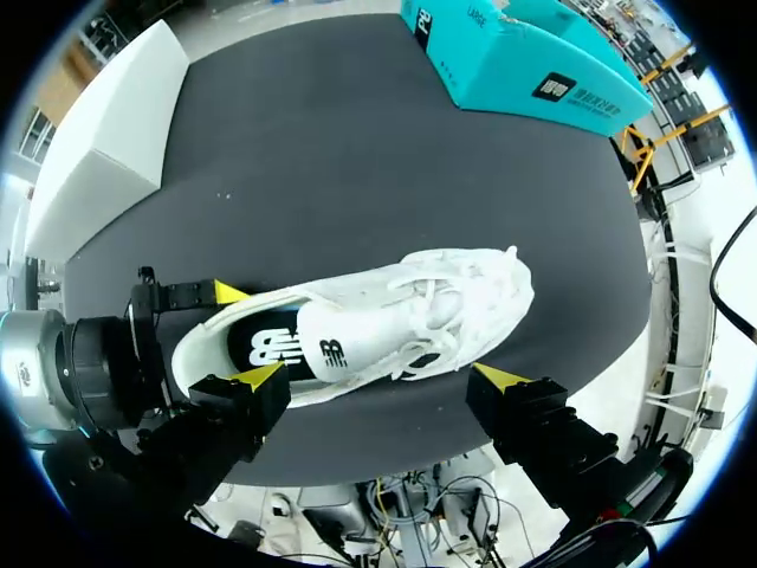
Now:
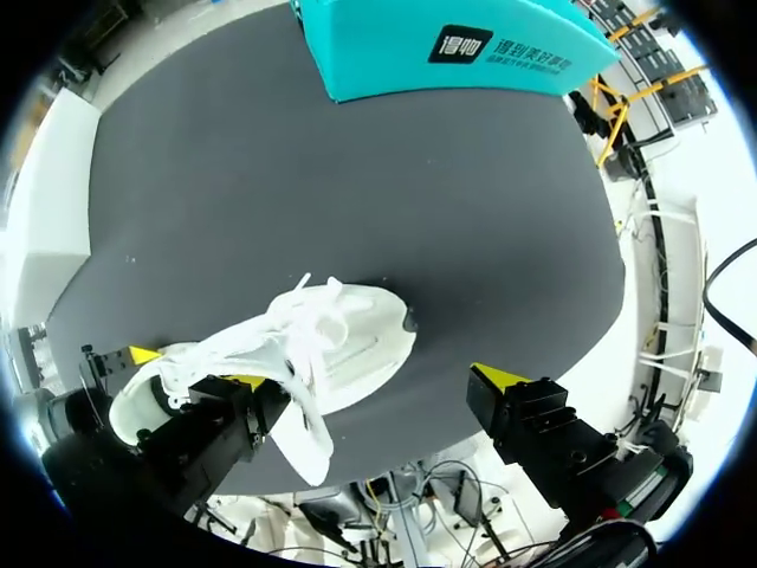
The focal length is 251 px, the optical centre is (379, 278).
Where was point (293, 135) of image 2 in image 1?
[427, 125]
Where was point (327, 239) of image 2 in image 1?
[457, 214]
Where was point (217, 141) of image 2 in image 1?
[351, 110]
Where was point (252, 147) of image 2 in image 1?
[390, 124]
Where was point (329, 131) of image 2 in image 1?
[456, 130]
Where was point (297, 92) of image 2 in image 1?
[426, 92]
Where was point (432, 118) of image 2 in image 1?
[527, 140]
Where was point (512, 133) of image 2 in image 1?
[577, 161]
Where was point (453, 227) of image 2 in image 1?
[544, 225]
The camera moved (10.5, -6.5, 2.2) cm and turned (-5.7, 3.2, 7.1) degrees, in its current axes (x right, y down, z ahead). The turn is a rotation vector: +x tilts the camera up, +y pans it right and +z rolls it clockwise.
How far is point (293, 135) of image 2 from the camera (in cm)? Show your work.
In image 1: (427, 125)
Lens distortion: too large to triangulate
Depth ~ 21.2 cm
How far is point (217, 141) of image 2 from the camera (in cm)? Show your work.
In image 1: (351, 110)
Lens distortion: too large to triangulate
Depth ~ 20.0 cm
